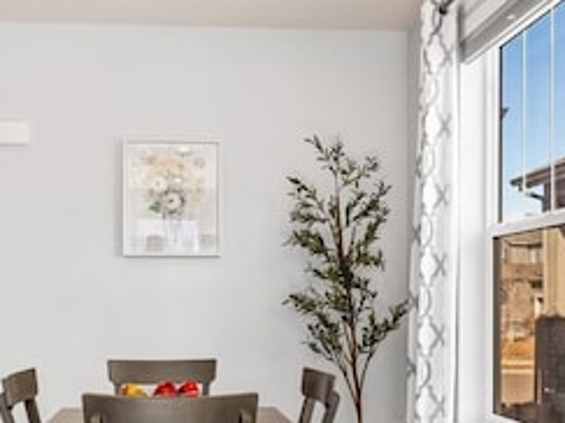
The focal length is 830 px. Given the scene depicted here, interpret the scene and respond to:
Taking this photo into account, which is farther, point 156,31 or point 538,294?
point 156,31

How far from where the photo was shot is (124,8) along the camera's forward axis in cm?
414

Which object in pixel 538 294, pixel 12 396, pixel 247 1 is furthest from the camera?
pixel 247 1

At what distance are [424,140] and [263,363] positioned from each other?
1411mm

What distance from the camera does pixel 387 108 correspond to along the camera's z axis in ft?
14.9

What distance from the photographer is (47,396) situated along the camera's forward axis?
13.5 ft

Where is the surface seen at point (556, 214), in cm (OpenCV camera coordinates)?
(100, 2, 313)

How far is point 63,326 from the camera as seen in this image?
4.17 m

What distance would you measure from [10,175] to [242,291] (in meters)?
1.34

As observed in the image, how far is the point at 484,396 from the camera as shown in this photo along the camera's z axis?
3724mm

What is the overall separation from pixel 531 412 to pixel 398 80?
1989 mm

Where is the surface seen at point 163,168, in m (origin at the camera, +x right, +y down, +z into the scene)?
(-0.62, -0.22, 4.32)

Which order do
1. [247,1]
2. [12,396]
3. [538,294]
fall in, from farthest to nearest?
[247,1], [538,294], [12,396]

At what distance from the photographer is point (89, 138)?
4.31m

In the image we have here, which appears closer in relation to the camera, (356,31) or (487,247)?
(487,247)

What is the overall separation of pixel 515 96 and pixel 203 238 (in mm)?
1657

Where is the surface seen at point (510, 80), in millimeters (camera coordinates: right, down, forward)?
(963, -546, 3707)

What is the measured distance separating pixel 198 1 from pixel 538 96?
1649 mm

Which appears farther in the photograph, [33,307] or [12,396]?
[33,307]

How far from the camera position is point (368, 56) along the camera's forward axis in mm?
4582

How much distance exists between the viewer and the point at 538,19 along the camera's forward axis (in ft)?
11.2

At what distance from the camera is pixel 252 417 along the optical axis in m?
2.03

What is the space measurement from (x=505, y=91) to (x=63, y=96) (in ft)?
7.13
